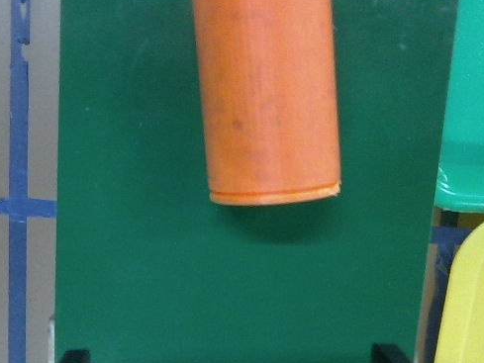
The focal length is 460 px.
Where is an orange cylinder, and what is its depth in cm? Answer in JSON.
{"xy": [263, 18], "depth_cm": 13.6}
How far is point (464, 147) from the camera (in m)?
0.24
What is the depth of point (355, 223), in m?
0.18
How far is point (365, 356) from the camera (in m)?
0.19
